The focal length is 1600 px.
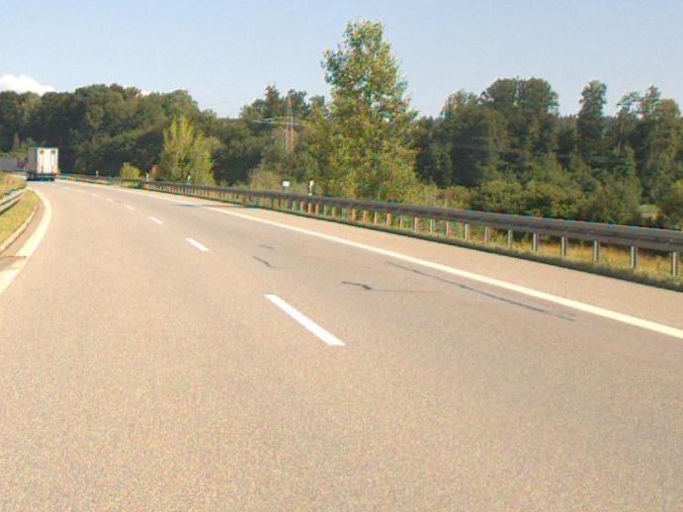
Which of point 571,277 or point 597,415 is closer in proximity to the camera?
point 597,415

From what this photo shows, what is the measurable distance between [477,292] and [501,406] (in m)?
10.3

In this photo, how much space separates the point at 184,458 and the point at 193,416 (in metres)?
1.44

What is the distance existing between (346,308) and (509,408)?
7519 mm

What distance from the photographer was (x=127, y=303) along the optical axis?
18.2 m

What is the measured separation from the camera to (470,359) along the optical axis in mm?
13467

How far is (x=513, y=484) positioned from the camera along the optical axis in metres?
8.11

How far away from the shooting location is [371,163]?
229ft

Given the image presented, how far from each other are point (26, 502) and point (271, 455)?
180 centimetres

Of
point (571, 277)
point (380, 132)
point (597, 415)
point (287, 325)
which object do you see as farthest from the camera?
point (380, 132)

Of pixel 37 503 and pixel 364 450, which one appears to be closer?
pixel 37 503

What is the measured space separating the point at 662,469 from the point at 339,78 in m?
63.7

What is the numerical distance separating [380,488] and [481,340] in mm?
7172

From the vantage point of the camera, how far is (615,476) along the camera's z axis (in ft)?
27.5

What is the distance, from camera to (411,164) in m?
72.5

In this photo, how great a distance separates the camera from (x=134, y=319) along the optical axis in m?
16.4

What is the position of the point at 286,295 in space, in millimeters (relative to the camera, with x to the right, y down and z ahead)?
(-693, 463, 20073)

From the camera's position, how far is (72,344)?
45.6 ft

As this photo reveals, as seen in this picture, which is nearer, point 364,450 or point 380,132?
point 364,450

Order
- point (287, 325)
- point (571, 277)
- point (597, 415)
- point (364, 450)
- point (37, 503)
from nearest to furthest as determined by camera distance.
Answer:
point (37, 503) < point (364, 450) < point (597, 415) < point (287, 325) < point (571, 277)

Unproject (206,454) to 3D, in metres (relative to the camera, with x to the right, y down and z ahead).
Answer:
(-0.73, 1.02, 8.64)

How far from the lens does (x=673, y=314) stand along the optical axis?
709 inches

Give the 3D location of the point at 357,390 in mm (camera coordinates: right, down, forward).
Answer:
(103, 902, 11356)
